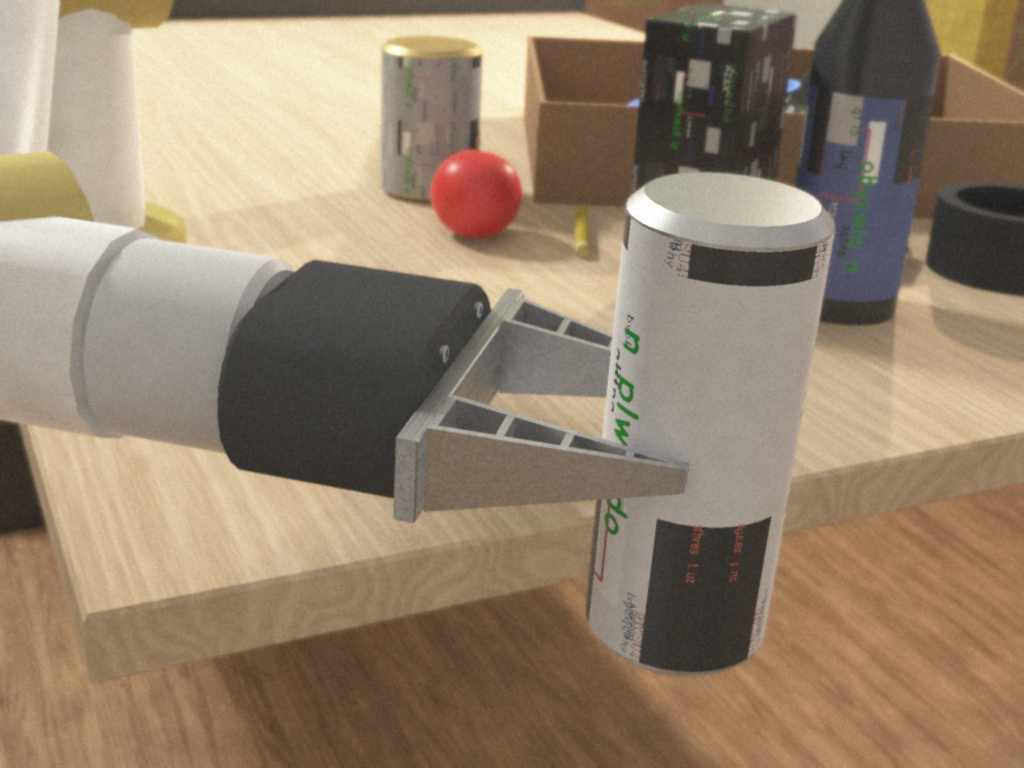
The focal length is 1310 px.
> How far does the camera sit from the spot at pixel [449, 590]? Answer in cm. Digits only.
52.9
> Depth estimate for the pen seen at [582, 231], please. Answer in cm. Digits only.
88.4
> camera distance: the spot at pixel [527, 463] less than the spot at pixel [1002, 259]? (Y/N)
Y
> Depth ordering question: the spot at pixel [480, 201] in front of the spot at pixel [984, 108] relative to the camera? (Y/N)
Y
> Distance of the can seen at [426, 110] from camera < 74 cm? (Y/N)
N
